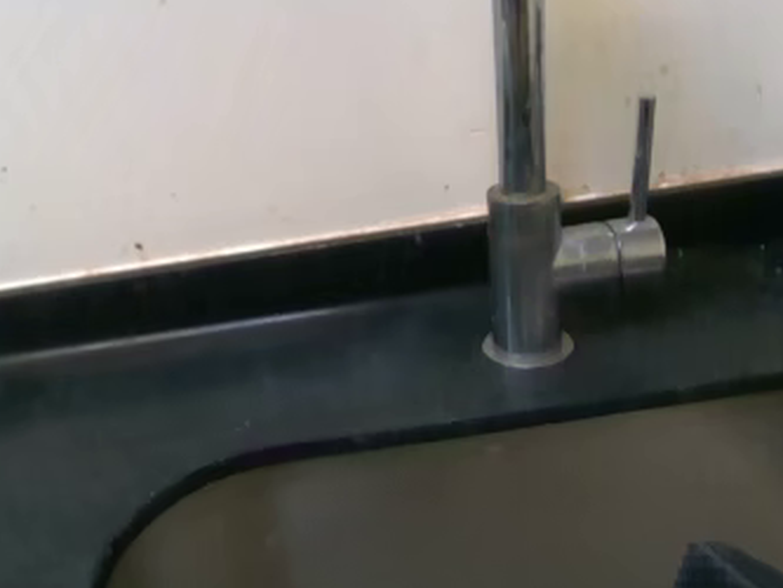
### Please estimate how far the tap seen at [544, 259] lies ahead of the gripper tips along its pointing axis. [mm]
272 mm

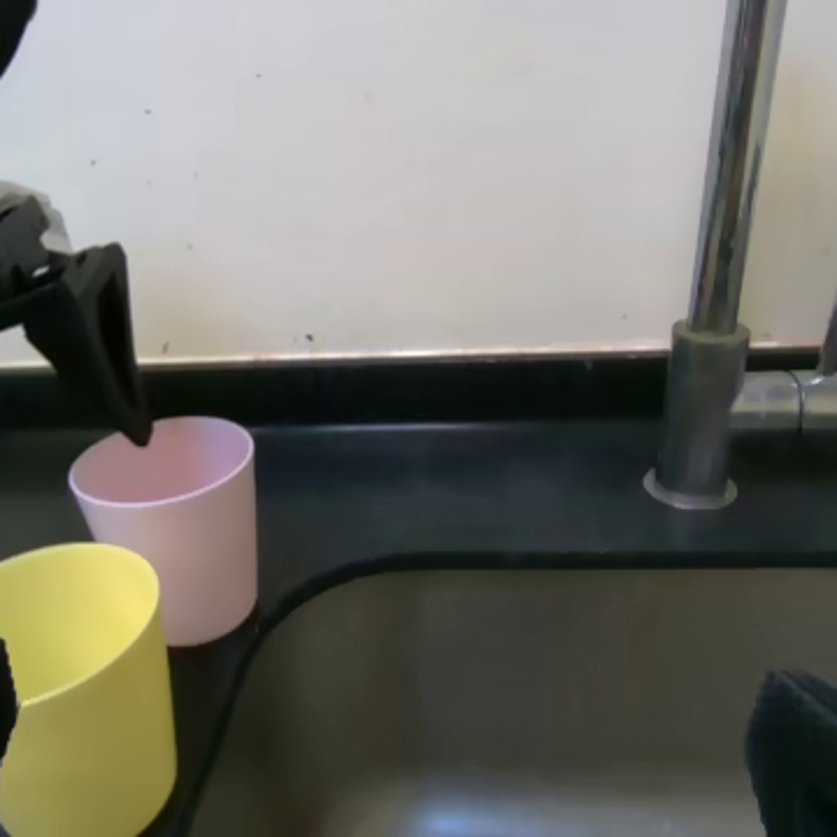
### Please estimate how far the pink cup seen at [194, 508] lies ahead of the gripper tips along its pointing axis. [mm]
159 mm

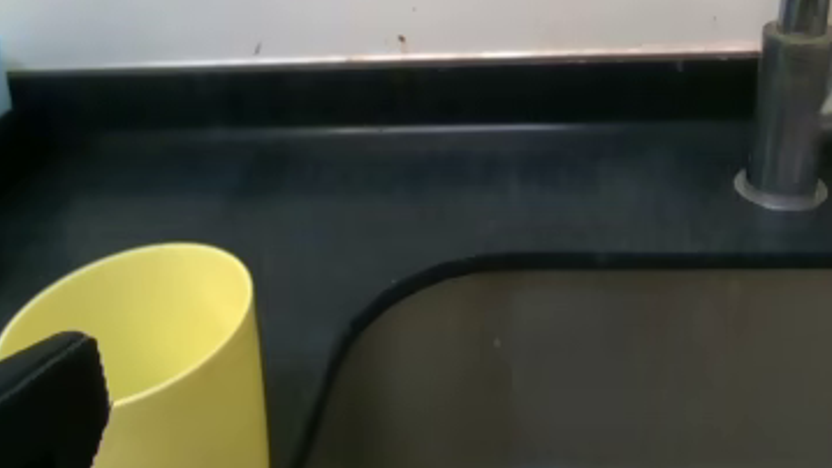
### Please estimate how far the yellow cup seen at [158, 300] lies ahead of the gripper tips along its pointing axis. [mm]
110 mm

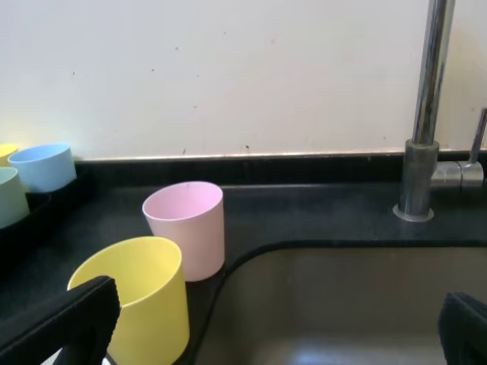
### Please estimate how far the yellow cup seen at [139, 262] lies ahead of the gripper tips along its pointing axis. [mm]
110 mm

